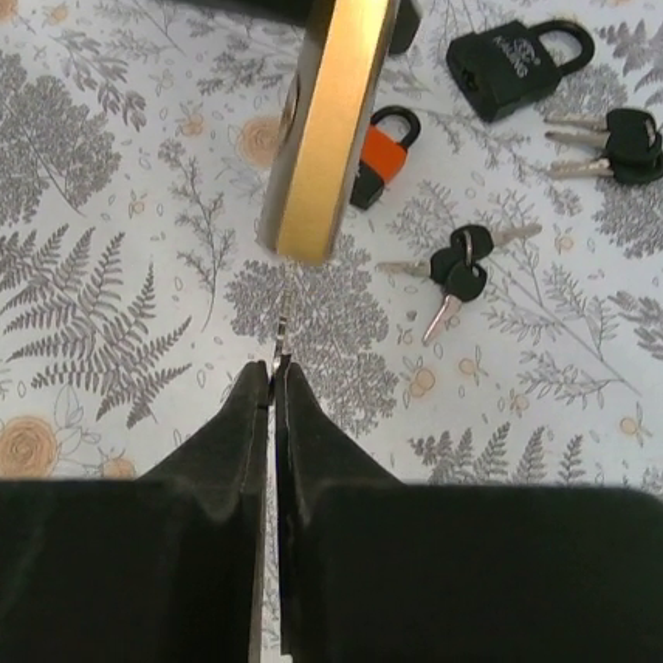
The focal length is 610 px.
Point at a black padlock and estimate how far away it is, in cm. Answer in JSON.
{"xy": [504, 70], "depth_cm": 36.5}
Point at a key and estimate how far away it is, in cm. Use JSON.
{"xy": [467, 279], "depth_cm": 34.0}
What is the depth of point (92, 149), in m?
0.400
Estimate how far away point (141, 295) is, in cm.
36.5
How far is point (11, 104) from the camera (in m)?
0.417
